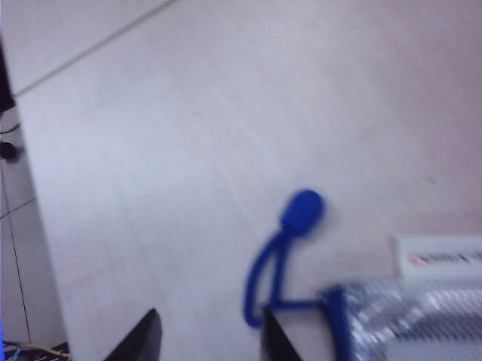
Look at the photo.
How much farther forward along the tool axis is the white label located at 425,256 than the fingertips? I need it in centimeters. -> 3.9 centimeters
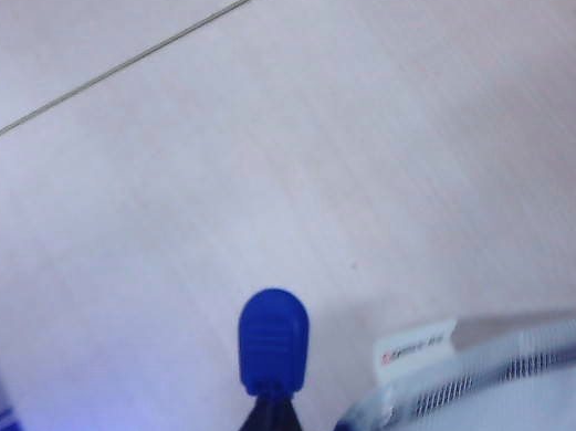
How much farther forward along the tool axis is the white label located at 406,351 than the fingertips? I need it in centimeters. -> 11.3 centimeters
